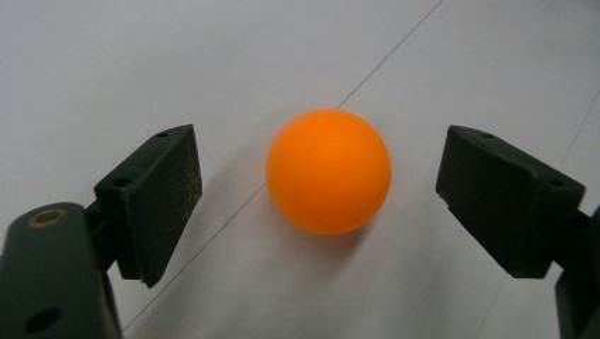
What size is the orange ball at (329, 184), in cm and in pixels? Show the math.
Physical size ≈ 3.8 cm
Edge pixels: (329, 109), (329, 235)
Size in pixels = 235 − 109 = 126 px
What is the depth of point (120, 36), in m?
0.133
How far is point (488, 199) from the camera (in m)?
0.080
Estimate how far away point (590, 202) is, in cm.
13.3
